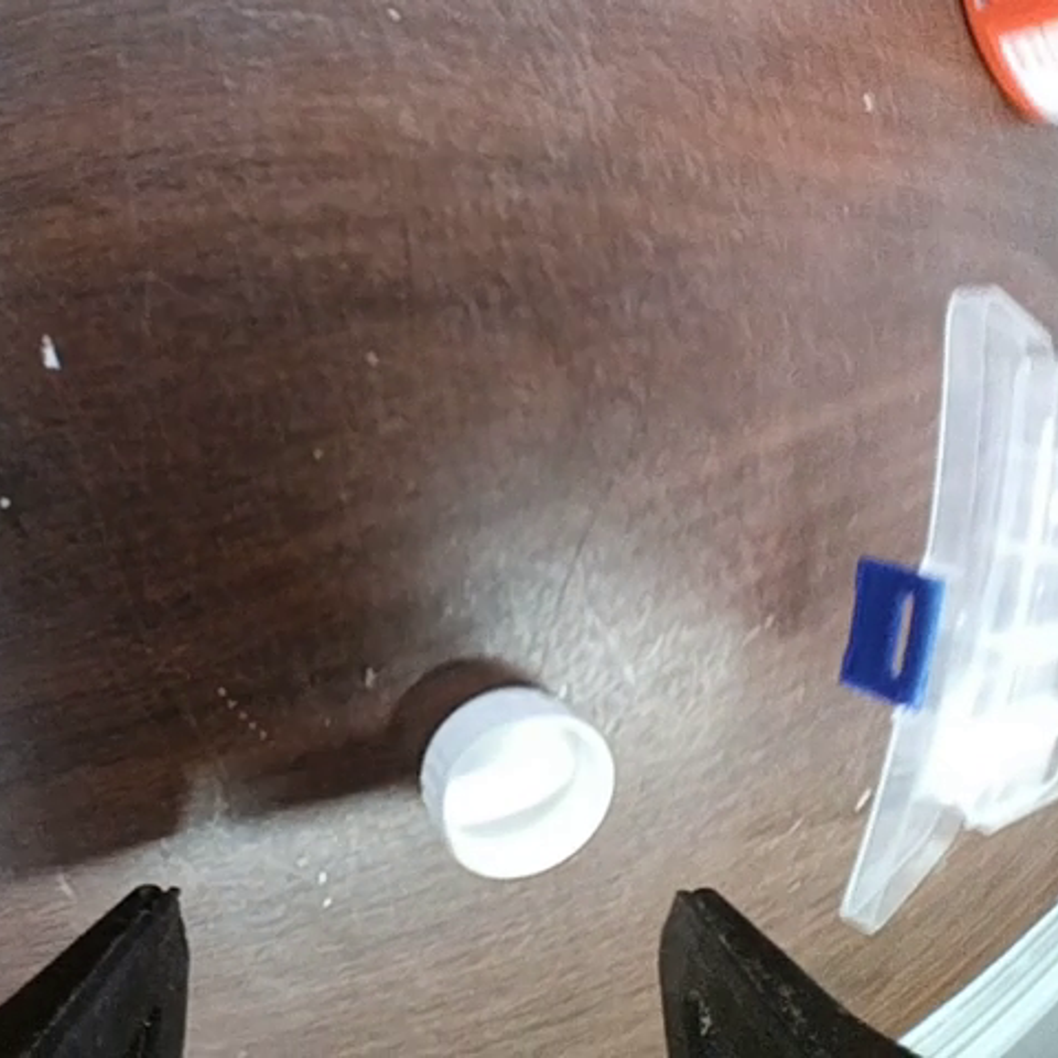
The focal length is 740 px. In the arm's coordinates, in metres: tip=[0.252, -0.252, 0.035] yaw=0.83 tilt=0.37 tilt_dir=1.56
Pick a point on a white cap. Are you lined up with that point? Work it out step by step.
White cap: at (519, 772)
Spot straight below the gripper: (381, 835)
Error right in the image ≈ 0.019 m
Error up in the image ≈ 0.015 m
Image right, in the arm's axes = (cos(yaw), sin(yaw)) = (cos(0.83), sin(0.83)) = (0.675, 0.738)
Image up, in the arm's axes = (-sin(yaw), cos(yaw)) = (-0.738, 0.675)
Move = error right × image right + error up × image up = 0.019 × (0.675, 0.738) + 0.015 × (-0.738, 0.675) = (0.002, 0.024) m
Target = tip + move = (0.252, -0.252) + (0.002, 0.024) = (0.254, -0.228) m
Distance to move = √(0.002² + 0.024²) = 0.024 m
Lined up (within 0.02 m)? 0.024 ≥ 0.02, so no
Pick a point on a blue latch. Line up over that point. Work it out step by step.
Blue latch: at (887, 655)
Spot straight below the gripper: (381, 835)
Error right in the image ≈ 0.088 m
Error up in the image ≈ 0.029 m
Image right, in the arm's axes = (cos(yaw), sin(yaw)) = (cos(0.83), sin(0.83)) = (0.675, 0.738)
Image up, in the arm's axes = (-sin(yaw), cos(yaw)) = (-0.738, 0.675)
Move = error right × image right + error up × image up = 0.088 × (0.675, 0.738) + 0.029 × (-0.738, 0.675) = (0.038, 0.085) m
Target = tip + move = (0.252, -0.252) + (0.038, 0.085) = (0.290, -0.167) m
Distance to move = √(0.038² + 0.085²) = 0.093 m
Lined up to begin with (within 0.02 m)? 0.093 ≥ 0.02, so no
